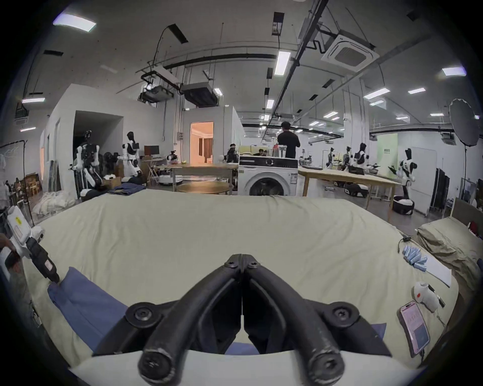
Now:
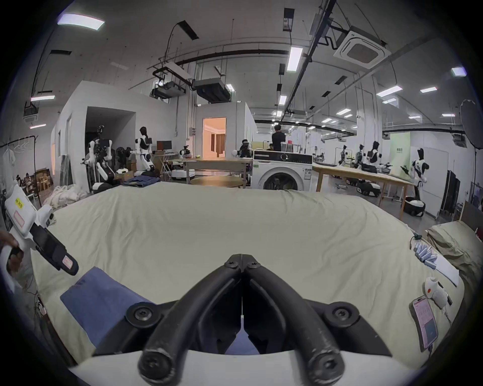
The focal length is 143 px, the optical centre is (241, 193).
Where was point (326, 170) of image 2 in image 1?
[312, 174]
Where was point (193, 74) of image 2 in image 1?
[181, 78]
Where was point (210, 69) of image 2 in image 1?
[198, 73]
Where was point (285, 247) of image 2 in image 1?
[268, 256]
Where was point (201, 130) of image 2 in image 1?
[189, 135]
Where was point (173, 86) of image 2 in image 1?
[161, 90]
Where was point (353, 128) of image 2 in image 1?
[340, 130]
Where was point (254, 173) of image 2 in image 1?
[240, 178]
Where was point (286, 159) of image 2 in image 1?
[271, 164]
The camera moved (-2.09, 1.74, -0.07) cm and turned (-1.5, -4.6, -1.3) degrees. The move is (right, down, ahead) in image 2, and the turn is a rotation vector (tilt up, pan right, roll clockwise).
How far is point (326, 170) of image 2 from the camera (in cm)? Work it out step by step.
In image 1: (312, 174)
Lens distortion: too large to triangulate
Depth by eye: about 123.0 cm
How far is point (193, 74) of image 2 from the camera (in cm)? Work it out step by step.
In image 1: (181, 78)
Lens distortion: too large to triangulate
Depth by eye: about 442.6 cm
